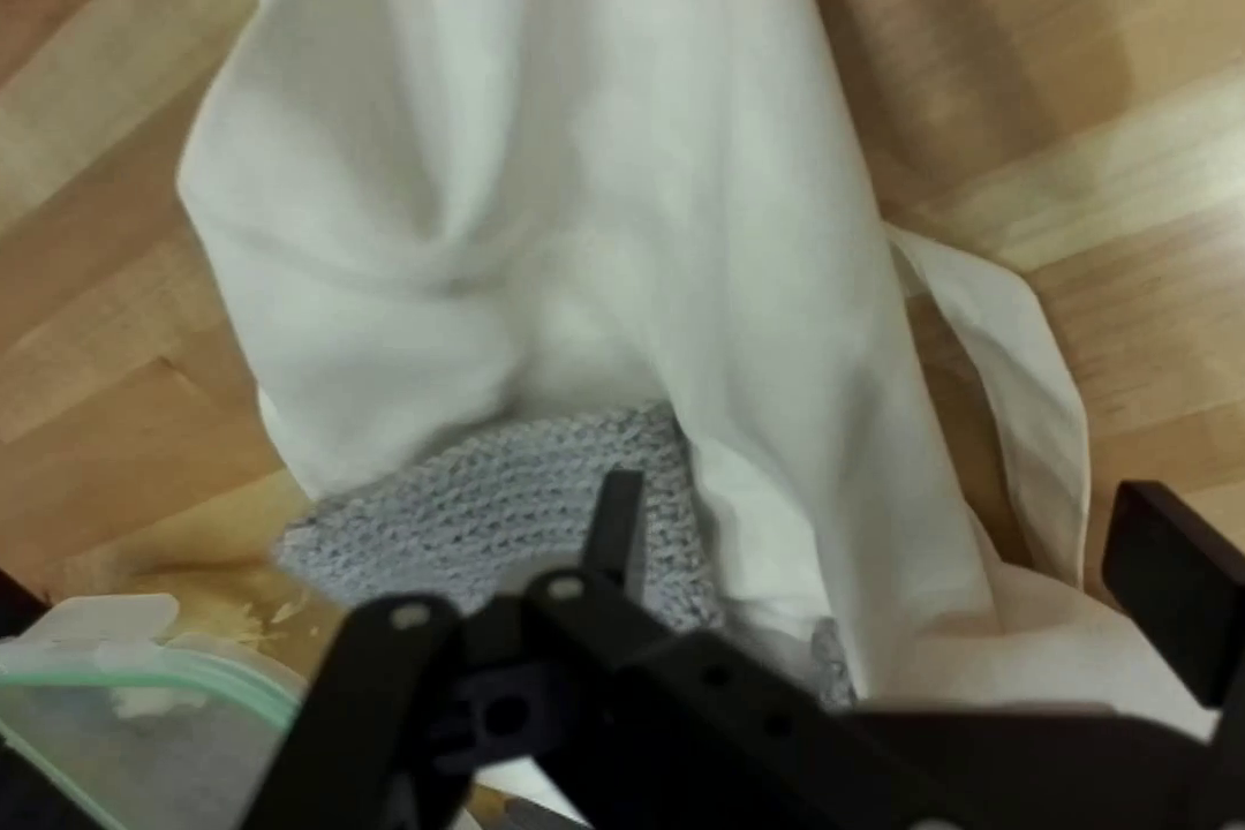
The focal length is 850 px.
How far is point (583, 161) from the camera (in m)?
0.20
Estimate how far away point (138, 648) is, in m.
0.27
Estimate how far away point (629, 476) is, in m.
0.15
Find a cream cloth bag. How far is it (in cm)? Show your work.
Pixel: (587, 232)
Endpoints: (197, 115), (1087, 442)
Apparent span = √((1087 - 197)² + (442 - 115)²) = 948 px
Real span ≈ 22.2 cm
Distance = focal length · real span / apparent span = 850 · 22.2 / 948 = 19.9 cm
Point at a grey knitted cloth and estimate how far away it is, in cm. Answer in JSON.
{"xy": [495, 497], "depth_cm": 23.3}
